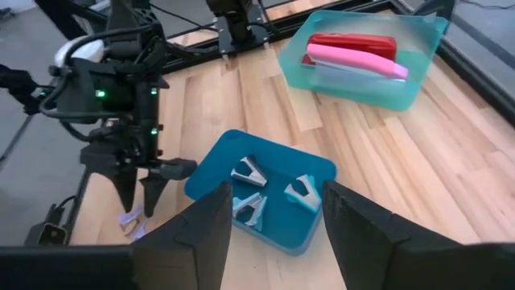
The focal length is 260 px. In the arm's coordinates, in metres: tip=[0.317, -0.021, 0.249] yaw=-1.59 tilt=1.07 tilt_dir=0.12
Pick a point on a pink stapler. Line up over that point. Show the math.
Pink stapler: pixel (335, 56)
Where the gripper would land: below the picture
Error right in the picture ≈ 0.088 m
Error up in the picture ≈ 0.354 m
Picture right, in the arm's axes = (cos(yaw), sin(yaw)) = (cos(-1.59), sin(-1.59)) = (-0.019, -1.000)
Picture up, in the arm's axes = (-sin(yaw), cos(yaw)) = (1.000, -0.019)
Move = error right × picture right + error up × picture up = 0.088 × (-0.019, -1.000) + 0.354 × (1.000, -0.019) = (0.352, -0.095) m
Target = tip + move = (0.317, -0.021) + (0.352, -0.095) = (0.669, -0.116) m
Length of the move = √(0.352² + (-0.095)²) = 0.365 m
Lined up to begin with (within 0.02 m)? 0.365 ≥ 0.02, so no
